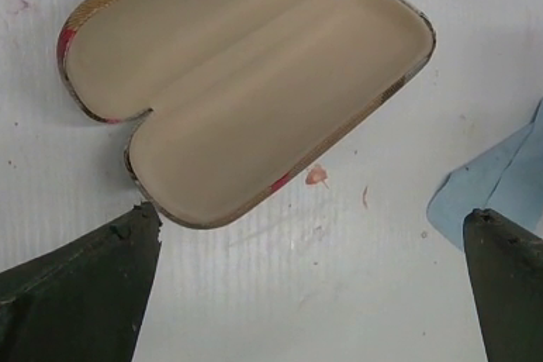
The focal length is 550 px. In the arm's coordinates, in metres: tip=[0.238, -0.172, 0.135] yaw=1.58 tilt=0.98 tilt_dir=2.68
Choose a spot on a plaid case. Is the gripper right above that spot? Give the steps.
Plaid case: at (249, 55)
Going straight down, the gripper lands at: (203, 191)
Error right in the picture ~ 0.036 m
Error up in the picture ~ 0.060 m
Picture right, in the arm's axes = (cos(yaw), sin(yaw)) = (cos(1.58), sin(1.58)) = (-0.009, 1.000)
Picture up, in the arm's axes = (-sin(yaw), cos(yaw)) = (-1.000, -0.009)
Move = error right * picture right + error up * picture up = 0.036 * (-0.009, 1.000) + 0.060 * (-1.000, -0.009) = (-0.060, 0.035) m
Goal = tip + move = (0.238, -0.172) + (-0.060, 0.035) = (0.178, -0.137) m
Length of the move = sqrt((-0.060)**2 + 0.035**2) = 0.069 m
Lined up (within 0.02 m)? 0.069 >= 0.02, so no
